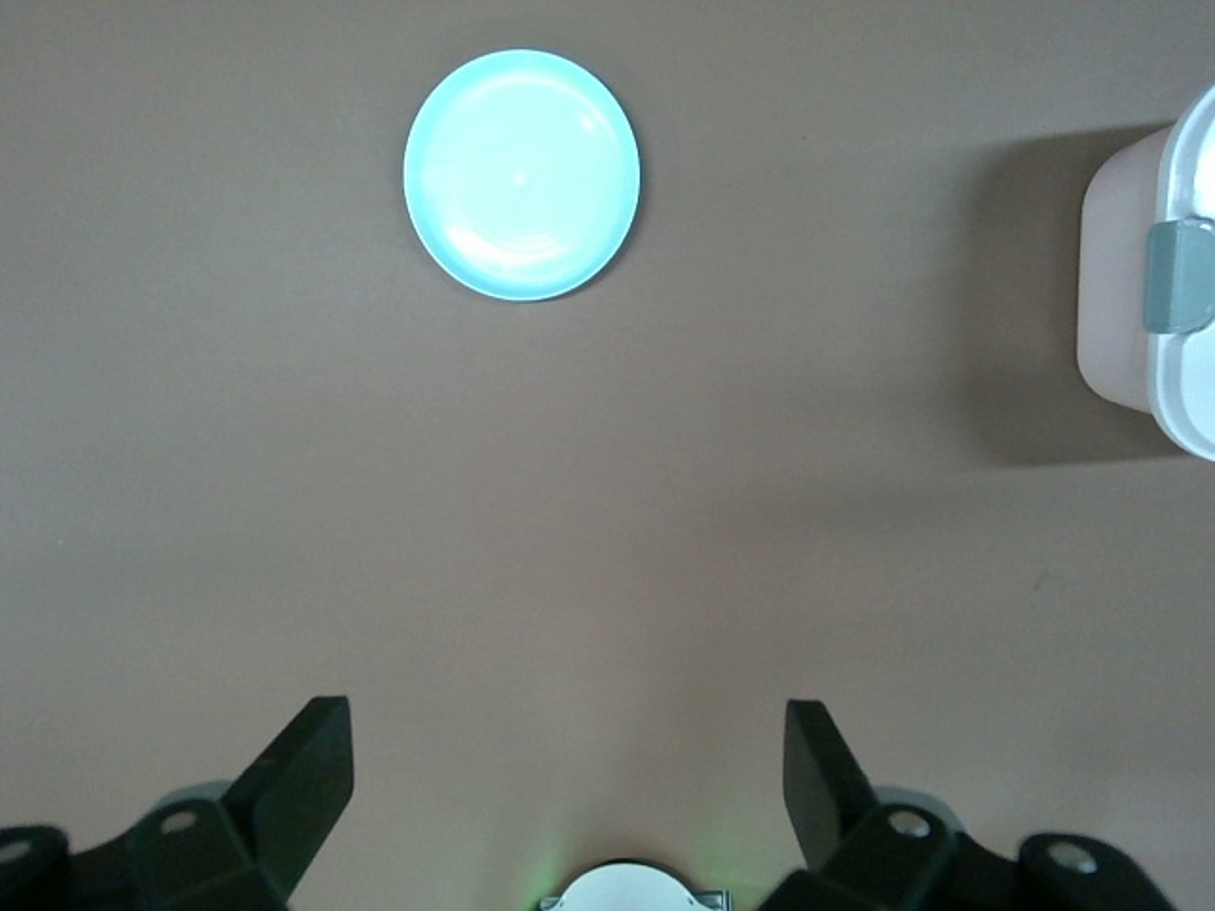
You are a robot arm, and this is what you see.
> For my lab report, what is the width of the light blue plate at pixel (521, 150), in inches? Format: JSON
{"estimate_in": 7.2}
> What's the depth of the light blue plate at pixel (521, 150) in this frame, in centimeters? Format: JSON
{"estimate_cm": 57.6}
